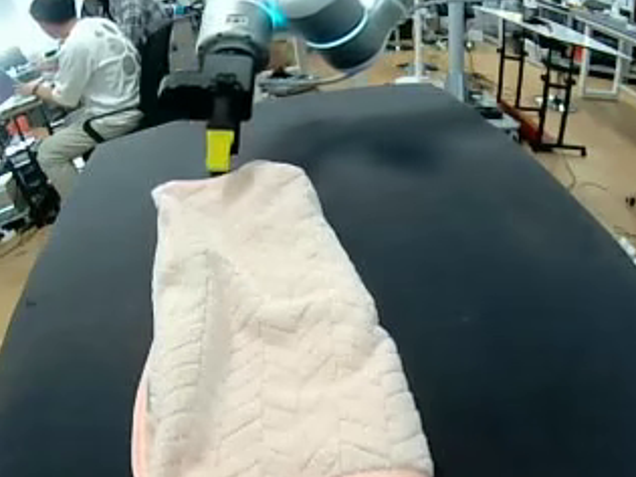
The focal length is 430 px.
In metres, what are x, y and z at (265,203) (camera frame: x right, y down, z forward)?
(-0.049, -0.034, 0.403)

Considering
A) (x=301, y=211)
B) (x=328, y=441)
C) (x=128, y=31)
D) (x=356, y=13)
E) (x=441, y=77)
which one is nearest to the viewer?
(x=328, y=441)

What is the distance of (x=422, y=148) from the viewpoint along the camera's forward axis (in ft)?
1.915

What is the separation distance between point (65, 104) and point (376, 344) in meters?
1.937

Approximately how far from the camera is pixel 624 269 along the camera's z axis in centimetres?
37.2

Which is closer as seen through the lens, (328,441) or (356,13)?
(328,441)

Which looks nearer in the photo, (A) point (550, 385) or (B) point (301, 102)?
(A) point (550, 385)

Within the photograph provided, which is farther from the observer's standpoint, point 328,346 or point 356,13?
point 356,13

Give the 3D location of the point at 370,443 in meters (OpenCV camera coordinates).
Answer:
(0.030, 0.108, 0.209)

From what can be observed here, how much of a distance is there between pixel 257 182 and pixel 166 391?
0.235 m

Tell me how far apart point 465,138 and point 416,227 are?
9.97 inches

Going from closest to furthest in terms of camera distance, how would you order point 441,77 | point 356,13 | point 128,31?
point 356,13, point 128,31, point 441,77

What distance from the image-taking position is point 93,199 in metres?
0.583

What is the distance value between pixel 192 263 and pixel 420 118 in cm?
48.3

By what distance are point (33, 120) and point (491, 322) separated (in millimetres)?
3306

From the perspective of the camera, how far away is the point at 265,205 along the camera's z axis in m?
0.401

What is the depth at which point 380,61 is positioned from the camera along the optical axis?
147.76 inches

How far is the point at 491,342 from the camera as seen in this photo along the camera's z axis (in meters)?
0.315

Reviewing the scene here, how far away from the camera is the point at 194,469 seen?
0.210 m

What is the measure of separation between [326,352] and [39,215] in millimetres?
2360

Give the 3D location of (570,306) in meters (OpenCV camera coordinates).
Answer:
(0.231, 0.048, 0.339)

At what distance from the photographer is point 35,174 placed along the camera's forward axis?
6.515ft

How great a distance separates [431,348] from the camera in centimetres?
31.5
